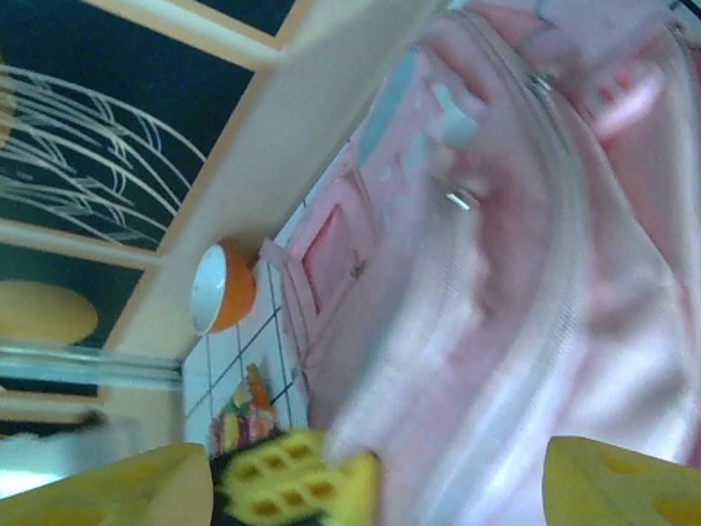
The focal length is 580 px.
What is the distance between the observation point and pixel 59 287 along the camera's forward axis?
795mm

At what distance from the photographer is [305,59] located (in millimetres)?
589

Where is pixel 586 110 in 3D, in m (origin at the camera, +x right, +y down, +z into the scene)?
(0.109, -0.071, 0.264)

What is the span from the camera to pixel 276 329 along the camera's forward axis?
68.1 centimetres

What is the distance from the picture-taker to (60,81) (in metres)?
0.562

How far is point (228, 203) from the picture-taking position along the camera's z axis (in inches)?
28.66

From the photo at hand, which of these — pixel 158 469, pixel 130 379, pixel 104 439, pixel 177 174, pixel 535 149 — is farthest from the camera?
pixel 130 379

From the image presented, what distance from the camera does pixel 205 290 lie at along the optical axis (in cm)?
78.1

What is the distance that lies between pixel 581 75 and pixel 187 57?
411mm

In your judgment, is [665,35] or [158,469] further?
[665,35]

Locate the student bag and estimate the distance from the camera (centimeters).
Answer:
(580, 282), 20.2 centimeters

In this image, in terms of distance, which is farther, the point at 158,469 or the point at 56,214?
the point at 56,214

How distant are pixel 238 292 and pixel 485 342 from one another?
547 millimetres

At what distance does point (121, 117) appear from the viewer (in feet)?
1.989

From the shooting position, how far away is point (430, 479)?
22.1 centimetres

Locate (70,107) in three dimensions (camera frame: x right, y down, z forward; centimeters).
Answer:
(-28.5, -15.8, 58.7)

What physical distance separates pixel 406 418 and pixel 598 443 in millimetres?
153

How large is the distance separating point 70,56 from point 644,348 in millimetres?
553
